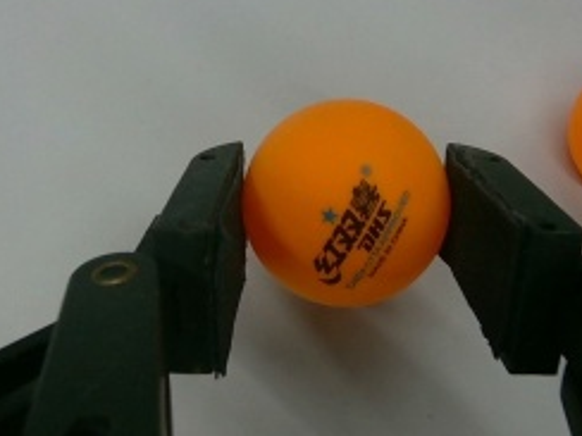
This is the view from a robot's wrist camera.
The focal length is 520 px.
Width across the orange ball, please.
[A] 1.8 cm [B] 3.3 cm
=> B
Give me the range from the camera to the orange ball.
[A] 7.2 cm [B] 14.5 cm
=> A
